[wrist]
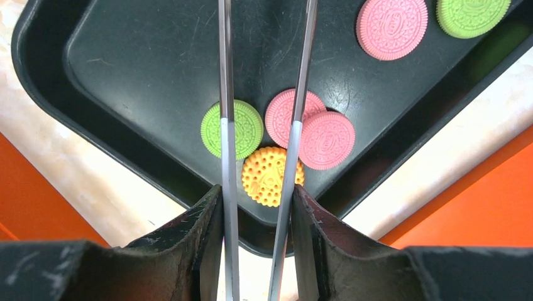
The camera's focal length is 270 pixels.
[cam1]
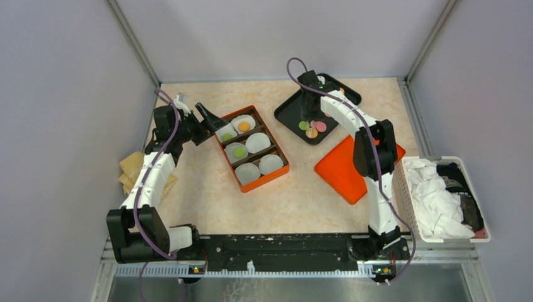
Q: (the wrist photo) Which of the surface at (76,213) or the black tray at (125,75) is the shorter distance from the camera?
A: black tray at (125,75)
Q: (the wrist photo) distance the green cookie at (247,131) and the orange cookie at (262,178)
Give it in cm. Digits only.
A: 4
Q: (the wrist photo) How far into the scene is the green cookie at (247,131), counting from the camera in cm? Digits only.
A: 20
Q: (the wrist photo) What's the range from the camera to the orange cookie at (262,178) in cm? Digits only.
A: 21
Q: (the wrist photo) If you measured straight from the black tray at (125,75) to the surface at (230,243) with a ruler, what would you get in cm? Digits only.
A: 14
